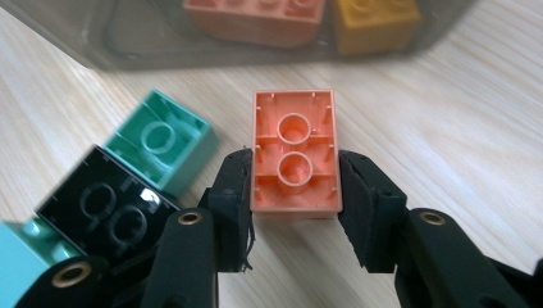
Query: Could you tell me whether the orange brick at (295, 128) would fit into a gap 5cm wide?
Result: yes
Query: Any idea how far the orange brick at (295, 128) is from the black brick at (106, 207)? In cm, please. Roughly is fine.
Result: approximately 8cm
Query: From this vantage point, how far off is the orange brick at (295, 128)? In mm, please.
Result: approximately 102mm
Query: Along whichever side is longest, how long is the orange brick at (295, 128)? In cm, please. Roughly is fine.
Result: approximately 4cm
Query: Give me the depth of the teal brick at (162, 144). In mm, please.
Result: approximately 117mm
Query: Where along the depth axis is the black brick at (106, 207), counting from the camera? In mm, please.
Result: approximately 103mm
